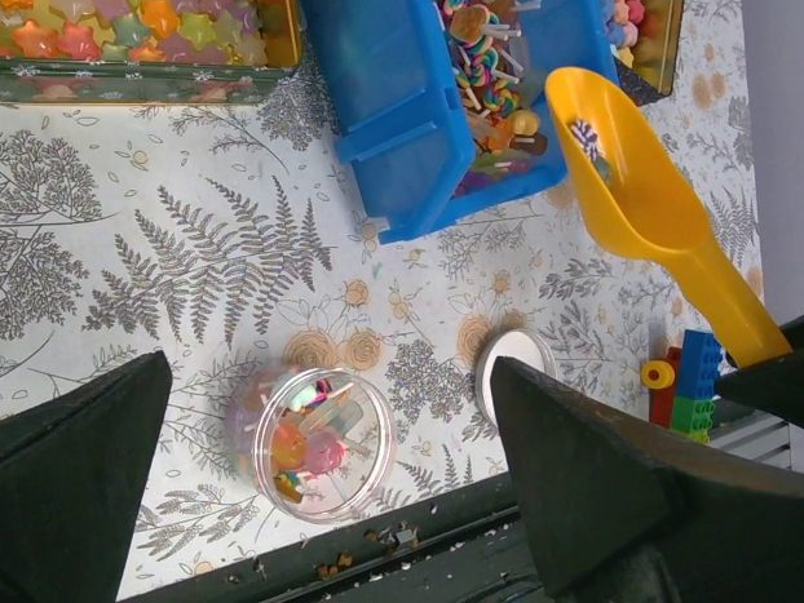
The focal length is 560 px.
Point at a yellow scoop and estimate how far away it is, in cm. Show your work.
Pixel: (648, 222)
Edges: (549, 75), (746, 366)
Size in the image = √((746 − 549)² + (366 − 75)²) = 351 px
True size ≈ 19.3 cm
Depth = focal length × true size / size in the image = 560 × 19.3 / 351 = 30.8 cm
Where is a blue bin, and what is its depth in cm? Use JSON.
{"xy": [374, 22], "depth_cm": 30.7}
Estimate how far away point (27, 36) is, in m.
0.278
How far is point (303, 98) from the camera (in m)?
0.364
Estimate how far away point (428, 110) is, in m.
0.289
